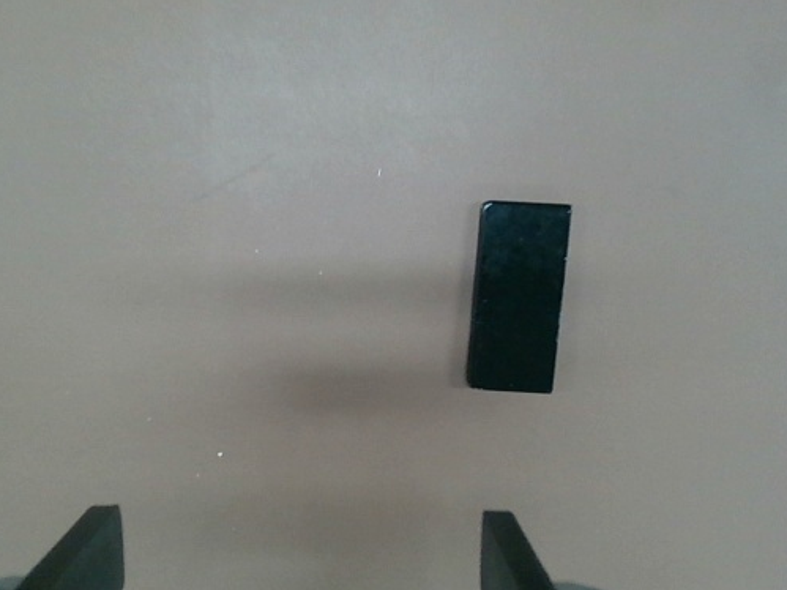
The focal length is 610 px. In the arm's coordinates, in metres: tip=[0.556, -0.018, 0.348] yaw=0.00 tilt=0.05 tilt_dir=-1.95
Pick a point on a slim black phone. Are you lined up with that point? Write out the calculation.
Slim black phone: pixel (521, 295)
Going straight down, the gripper lands at: (339, 303)
Gap right in the image ≈ 0.150 m
Gap up in the image ≈ 0.006 m
Image right, in the arm's axes = (cos(yaw), sin(yaw)) = (cos(0.00), sin(0.00)) = (1.000, 0.000)
Image up, in the arm's axes = (-sin(yaw), cos(yaw)) = (0.000, 1.000)
Move = gap right × image right + gap up × image up = 0.150 × (1.000, 0.000) + 0.006 × (0.000, 1.000) = (0.150, 0.006) m
Target = tip + move = (0.556, -0.018) + (0.150, 0.006) = (0.706, -0.012) m
Length of the move = √(0.150² + 0.006²) = 0.150 m
Lined up (within 0.02 m)? 0.150 ≥ 0.02, so no
